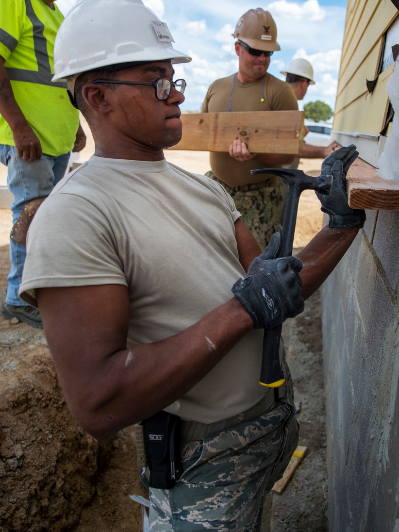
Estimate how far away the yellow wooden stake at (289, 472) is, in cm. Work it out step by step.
Edges: (303, 446), (276, 493)
True span ≈ 35.2 cm
Span in the image = sqrt((303 - 276)^2 + (493 - 446)^2) = 54 px
Focal length ≈ 420 px
Distance = focal length * true span / span in the image = 420 * 35.2 / 54 = 273.8 cm
